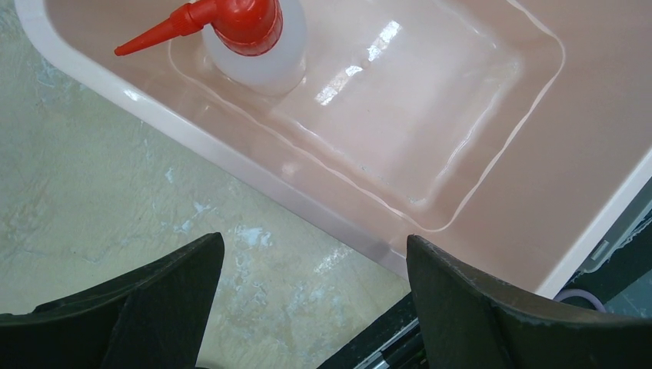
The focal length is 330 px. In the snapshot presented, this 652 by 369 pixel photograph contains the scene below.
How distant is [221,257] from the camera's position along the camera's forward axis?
144 millimetres

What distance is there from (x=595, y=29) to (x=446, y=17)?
4.19 inches

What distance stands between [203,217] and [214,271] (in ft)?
0.590

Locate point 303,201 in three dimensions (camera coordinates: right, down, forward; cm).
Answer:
(-1.3, 0.8, 15.8)

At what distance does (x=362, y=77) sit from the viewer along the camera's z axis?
28.5 centimetres

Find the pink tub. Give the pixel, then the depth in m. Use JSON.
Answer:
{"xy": [254, 165], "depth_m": 0.152}

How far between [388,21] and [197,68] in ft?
0.537

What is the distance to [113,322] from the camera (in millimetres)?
72

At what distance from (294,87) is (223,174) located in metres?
0.099

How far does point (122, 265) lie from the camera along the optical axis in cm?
30.5

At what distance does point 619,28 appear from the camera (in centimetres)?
20.8

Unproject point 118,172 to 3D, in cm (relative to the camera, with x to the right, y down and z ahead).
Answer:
(-18.6, -1.2, 28.8)

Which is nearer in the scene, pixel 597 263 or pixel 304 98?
pixel 304 98

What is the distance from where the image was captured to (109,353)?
0.070m

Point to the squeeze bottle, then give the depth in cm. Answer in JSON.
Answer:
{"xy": [257, 46], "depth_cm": 15.7}

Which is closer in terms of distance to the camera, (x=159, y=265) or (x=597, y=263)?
(x=159, y=265)

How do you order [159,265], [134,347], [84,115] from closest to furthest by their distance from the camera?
[134,347], [159,265], [84,115]

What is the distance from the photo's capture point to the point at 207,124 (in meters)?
0.157

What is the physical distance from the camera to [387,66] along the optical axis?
11.20 inches
